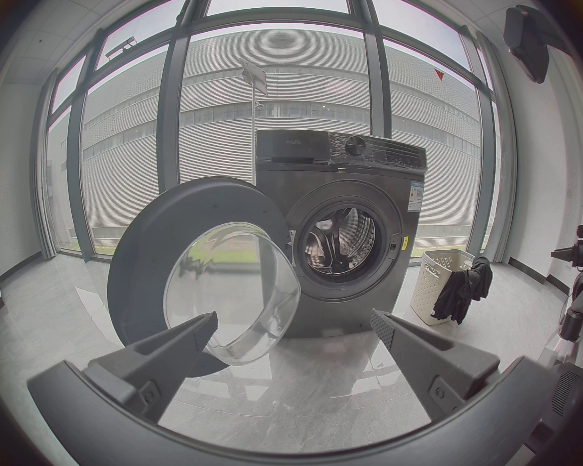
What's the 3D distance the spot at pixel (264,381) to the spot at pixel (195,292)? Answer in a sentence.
They're about 52.0 cm apart.
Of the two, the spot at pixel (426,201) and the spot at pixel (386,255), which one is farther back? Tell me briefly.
the spot at pixel (426,201)
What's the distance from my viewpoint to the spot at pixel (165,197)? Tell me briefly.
Depth: 20.2 cm.
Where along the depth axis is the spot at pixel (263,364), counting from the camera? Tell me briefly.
Maybe 56.6 cm.
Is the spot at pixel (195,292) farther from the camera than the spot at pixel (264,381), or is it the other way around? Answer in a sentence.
The spot at pixel (264,381) sits farther back.
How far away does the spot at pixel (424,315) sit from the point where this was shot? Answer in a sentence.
The spot at pixel (424,315) sits about 69.8 cm away.
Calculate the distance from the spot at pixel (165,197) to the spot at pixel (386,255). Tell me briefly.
~67.1 cm
